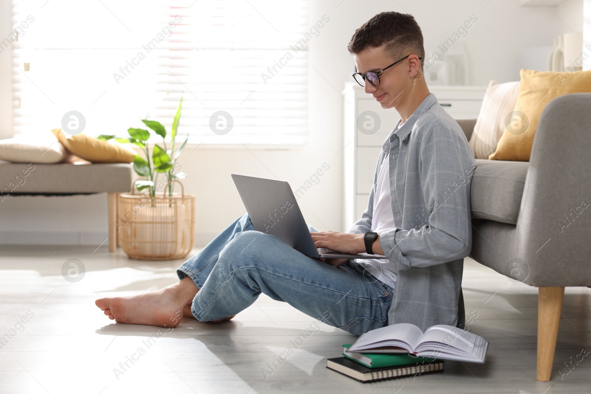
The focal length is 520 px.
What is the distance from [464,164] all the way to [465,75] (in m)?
2.44

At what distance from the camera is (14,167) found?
9.61ft

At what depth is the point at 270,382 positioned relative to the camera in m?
1.13

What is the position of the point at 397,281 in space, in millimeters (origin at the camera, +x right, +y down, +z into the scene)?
(247, 205, 1263)

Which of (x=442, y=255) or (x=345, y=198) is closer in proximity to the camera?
(x=442, y=255)

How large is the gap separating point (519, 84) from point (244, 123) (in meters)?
1.86

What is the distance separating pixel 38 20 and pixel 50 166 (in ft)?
3.72

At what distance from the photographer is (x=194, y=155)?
348cm

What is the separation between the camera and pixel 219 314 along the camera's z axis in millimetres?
1431

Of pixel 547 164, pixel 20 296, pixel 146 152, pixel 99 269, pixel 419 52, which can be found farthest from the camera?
pixel 146 152

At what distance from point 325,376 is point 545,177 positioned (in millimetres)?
633

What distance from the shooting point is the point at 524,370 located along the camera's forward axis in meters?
1.21

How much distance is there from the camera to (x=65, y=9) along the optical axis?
3.41m

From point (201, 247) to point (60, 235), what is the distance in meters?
0.95

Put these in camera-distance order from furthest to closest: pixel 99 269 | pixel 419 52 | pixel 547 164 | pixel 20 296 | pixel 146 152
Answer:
pixel 146 152
pixel 99 269
pixel 20 296
pixel 419 52
pixel 547 164

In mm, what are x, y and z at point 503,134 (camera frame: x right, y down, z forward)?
(756, -228, 1895)

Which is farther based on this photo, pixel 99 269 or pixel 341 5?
pixel 341 5

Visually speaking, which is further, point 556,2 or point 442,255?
point 556,2

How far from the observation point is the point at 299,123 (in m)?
3.51

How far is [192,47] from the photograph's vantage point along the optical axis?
11.3ft

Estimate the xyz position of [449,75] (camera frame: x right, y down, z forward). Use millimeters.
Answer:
(958, -759, 3248)

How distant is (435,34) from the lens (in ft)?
11.3

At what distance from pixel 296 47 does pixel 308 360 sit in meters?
2.60
